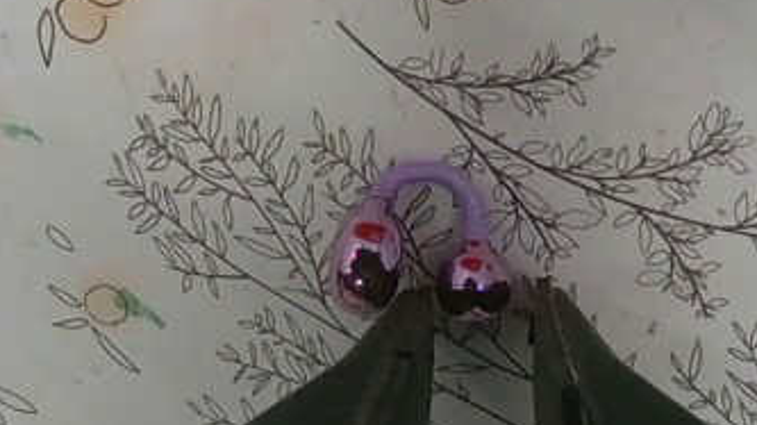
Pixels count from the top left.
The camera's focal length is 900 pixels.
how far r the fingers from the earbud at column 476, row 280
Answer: 0.5 centimeters
